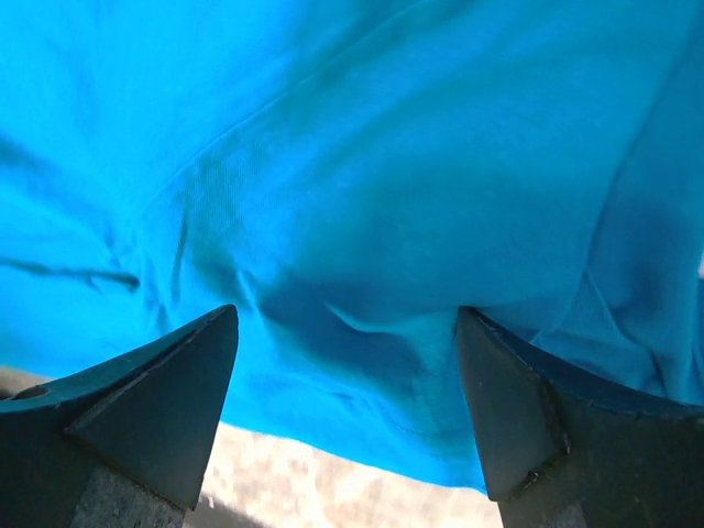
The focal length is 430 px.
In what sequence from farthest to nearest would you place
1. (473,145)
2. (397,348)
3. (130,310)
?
(130,310) → (397,348) → (473,145)

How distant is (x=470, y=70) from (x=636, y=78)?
0.037 metres

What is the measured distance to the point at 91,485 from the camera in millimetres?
70

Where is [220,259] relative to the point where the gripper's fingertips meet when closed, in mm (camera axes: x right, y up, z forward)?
(-52, 20, 27)

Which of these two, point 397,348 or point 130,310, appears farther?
point 130,310

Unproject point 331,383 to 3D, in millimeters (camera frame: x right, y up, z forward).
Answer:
(-12, -49, 176)

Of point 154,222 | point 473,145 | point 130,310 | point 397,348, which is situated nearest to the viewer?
point 473,145

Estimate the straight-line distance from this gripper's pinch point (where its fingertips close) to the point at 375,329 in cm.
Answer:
1.6

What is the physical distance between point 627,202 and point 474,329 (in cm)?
5.2

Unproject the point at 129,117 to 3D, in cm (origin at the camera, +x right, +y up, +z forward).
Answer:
(-8.7, 5.4, 16.1)

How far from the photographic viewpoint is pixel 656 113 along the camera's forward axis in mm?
99

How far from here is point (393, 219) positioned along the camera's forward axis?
13.7cm

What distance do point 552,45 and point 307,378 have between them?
0.476 feet

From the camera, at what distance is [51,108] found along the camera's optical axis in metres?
0.174

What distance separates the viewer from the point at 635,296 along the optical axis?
12.0cm

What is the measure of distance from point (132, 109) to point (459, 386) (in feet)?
0.519

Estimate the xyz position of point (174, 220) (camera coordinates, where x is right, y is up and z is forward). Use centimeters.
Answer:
(-7.7, 1.7, 17.8)

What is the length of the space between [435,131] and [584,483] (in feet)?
0.294

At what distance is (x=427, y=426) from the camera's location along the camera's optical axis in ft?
0.552

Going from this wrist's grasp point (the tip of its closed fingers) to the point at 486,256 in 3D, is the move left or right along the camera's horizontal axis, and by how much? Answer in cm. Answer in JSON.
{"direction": "right", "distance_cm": 4.3}

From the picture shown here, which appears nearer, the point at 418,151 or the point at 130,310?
the point at 418,151

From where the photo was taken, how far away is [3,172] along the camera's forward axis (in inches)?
7.89

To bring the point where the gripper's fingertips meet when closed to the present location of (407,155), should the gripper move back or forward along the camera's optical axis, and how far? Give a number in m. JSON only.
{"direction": "back", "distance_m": 0.023}

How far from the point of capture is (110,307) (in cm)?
23.3

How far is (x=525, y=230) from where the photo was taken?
122 millimetres

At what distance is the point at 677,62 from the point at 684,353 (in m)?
0.078

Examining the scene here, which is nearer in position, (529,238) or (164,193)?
(529,238)
